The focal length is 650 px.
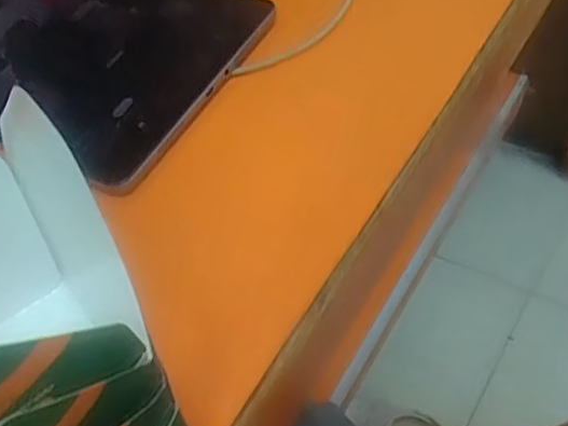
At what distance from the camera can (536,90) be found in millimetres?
1236

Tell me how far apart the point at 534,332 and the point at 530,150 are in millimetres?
392

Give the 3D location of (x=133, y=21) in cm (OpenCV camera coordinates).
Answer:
(-9.8, -12.4, 42.9)

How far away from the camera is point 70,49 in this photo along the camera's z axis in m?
0.42

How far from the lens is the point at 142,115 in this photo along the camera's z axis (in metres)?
0.37

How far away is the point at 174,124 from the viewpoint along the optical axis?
14.47 inches

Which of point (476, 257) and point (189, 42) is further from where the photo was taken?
point (476, 257)

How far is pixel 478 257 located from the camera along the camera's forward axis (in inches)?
53.07

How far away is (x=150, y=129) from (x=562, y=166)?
114.7 centimetres

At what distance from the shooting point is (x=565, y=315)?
1153 millimetres

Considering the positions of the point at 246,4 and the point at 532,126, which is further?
the point at 532,126

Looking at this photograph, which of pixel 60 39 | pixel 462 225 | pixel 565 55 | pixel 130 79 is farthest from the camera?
pixel 462 225

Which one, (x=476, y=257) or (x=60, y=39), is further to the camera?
(x=476, y=257)

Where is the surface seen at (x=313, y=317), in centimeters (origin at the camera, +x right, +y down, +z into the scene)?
(1.4, 4.9, 30.3)

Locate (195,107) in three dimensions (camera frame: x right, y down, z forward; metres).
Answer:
(-0.051, -0.060, 0.376)

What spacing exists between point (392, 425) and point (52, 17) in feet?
2.57

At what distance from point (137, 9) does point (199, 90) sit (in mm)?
96

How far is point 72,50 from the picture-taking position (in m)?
0.42

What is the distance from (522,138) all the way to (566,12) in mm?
284

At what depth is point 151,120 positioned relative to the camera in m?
0.37

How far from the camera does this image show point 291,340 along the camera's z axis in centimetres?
29.4

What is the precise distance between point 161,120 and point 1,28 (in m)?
0.16

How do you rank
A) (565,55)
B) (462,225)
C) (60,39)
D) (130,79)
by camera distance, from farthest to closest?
1. (462,225)
2. (565,55)
3. (60,39)
4. (130,79)
